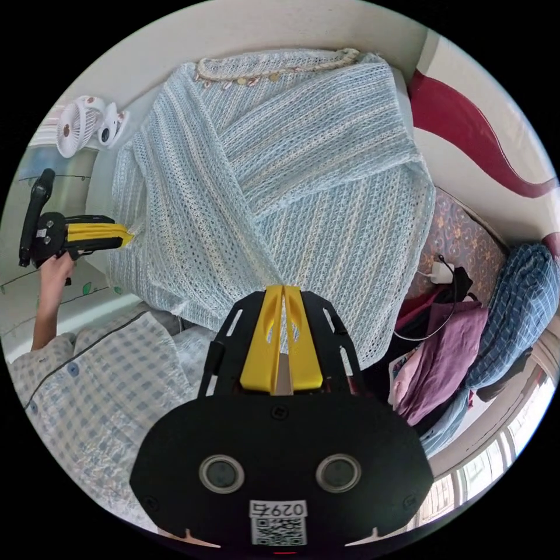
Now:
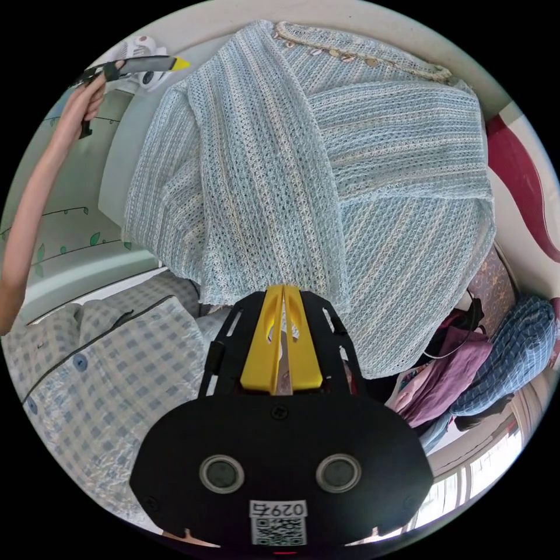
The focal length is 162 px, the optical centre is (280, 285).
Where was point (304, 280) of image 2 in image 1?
[244, 291]
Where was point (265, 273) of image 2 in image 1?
[210, 293]
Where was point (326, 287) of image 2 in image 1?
hidden
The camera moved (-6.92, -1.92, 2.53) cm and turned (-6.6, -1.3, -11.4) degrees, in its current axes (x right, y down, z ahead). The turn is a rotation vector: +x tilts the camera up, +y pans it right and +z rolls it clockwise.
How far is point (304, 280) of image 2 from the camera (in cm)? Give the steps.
Match in image 1: (244, 291)
Lens distortion: small
Without the rotation = (244, 291) rotated by (6.6, 1.3, 11.4) degrees = (249, 266)
Disparity in x = 249 − 304 = -55 px
Pixels from centre = 249 − 280 = -31 px
Depth = (focal length × move right − pixels from centre × move ahead) / disparity = (162 × (-6.92) − (-31) × 2.53) / (-55) = (-1121.04 − (-78.43)) / (-55) = -1042.61 / (-55) = 19.0 cm
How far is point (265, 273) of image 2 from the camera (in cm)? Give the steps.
Match in image 1: (210, 293)
Lens distortion: small
Without the rotation = (210, 293) rotated by (6.6, 1.3, 11.4) degrees = (216, 261)
Disparity in x = 216 − 265 = -49 px
Pixels from centre = 216 − 280 = -64 px
Depth = (focal length × move right − pixels from centre × move ahead) / disparity = (162 × (-6.92) − (-64) × 2.53) / (-49) = (-1121.04 − (-161.92)) / (-49) = -959.12 / (-49) = 19.6 cm
